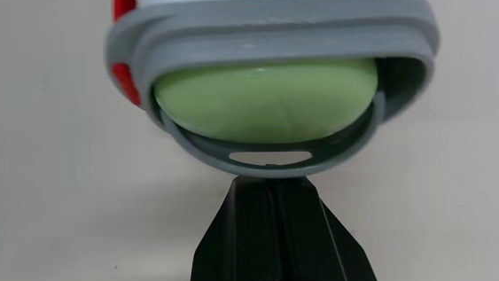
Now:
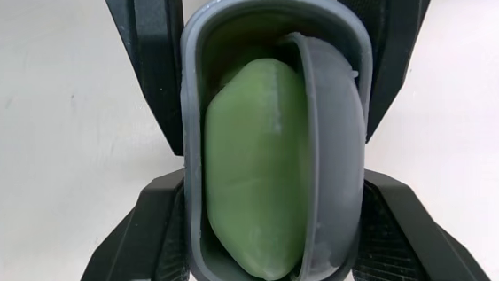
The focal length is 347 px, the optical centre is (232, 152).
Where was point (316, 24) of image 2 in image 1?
moved
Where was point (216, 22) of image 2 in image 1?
moved
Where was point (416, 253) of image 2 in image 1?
on the gripper
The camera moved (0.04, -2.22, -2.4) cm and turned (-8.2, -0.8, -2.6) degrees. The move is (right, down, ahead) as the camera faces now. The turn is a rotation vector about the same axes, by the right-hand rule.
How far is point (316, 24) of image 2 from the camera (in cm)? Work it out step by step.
Same point in image 1: it moved, so can't triangulate
Depth by eye: about 7.2 cm
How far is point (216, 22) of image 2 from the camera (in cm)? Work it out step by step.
Same point in image 1: it moved, so can't triangulate
Depth by eye: about 7.1 cm
